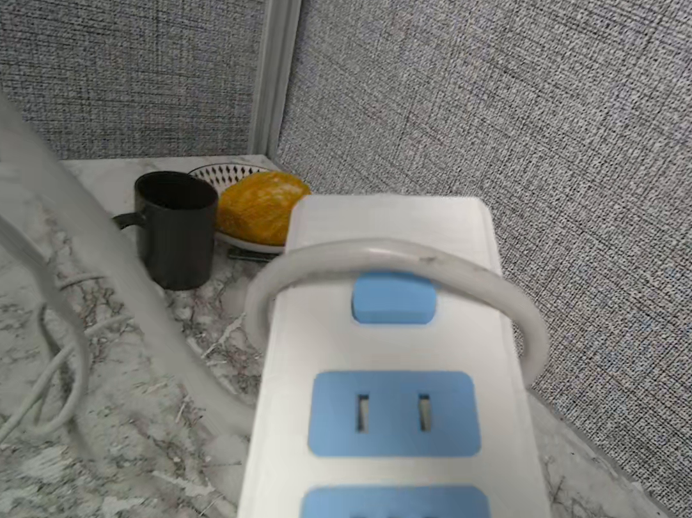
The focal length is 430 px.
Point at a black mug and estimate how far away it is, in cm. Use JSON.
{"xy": [175, 230], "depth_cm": 47.0}
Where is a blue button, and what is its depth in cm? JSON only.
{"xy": [392, 300], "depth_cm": 10.0}
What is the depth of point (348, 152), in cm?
71.2
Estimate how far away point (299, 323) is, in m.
0.100
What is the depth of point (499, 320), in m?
0.101
